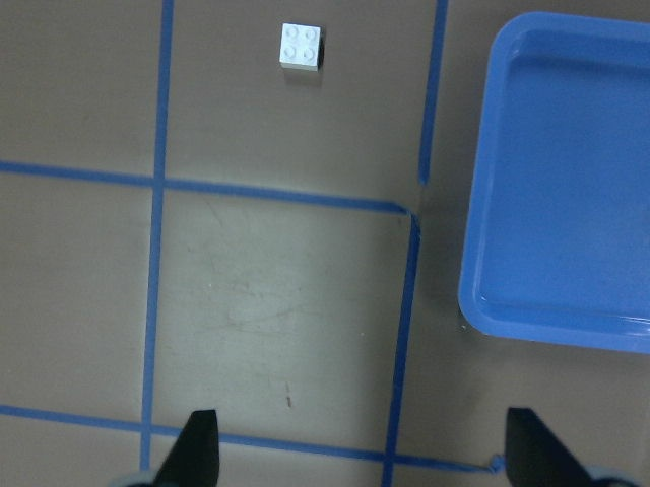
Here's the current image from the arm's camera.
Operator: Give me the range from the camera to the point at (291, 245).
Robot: about 0.442m
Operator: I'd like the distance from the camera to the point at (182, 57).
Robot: about 0.426m
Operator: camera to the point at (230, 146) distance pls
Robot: about 0.434m
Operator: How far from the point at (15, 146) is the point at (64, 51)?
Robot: about 0.101m
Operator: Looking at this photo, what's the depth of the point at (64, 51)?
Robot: about 0.430m
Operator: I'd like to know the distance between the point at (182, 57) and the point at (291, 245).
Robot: about 0.197m
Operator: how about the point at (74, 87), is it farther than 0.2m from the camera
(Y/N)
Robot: Y
